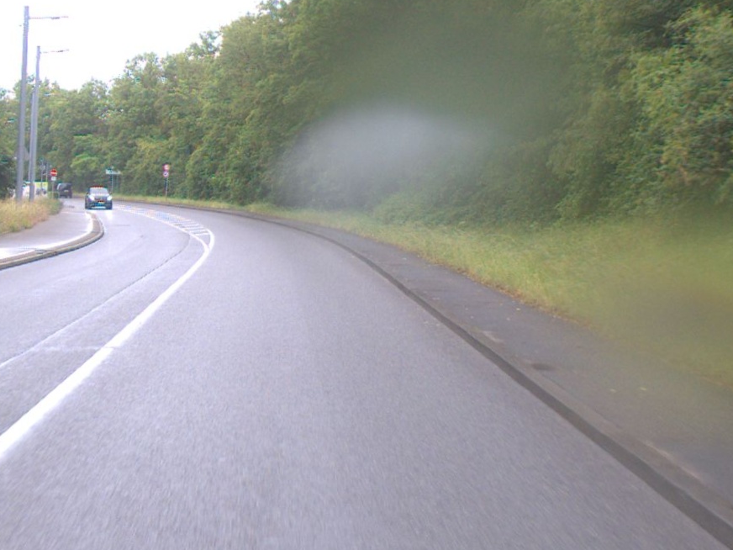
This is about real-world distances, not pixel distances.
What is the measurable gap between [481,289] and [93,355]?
27.6 ft

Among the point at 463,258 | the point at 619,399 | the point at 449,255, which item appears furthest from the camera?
the point at 449,255

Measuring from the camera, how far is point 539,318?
641 inches

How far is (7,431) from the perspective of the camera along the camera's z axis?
8.62 meters

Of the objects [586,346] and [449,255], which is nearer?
[586,346]

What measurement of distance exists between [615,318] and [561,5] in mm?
16418

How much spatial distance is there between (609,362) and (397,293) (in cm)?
902

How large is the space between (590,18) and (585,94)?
3033 millimetres

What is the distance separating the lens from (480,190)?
45706 millimetres

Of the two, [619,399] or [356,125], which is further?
[356,125]

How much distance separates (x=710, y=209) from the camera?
2418cm

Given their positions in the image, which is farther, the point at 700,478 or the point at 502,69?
the point at 502,69

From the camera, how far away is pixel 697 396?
9912 mm

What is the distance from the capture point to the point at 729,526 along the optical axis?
6393mm

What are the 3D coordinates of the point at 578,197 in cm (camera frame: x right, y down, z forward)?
(489, -172, 3156)

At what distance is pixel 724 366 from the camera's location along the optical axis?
10912 mm

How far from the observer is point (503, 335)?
14.3 metres

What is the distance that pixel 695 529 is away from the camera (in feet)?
21.2

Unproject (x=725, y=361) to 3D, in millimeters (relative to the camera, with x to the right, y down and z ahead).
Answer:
(2815, 637, 10871)

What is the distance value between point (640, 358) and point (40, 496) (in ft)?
21.7

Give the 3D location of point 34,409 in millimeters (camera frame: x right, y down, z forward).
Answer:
(-2356, 912, 9580)

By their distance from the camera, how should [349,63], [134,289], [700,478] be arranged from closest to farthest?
1. [700,478]
2. [134,289]
3. [349,63]

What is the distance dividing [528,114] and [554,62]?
2.94 meters
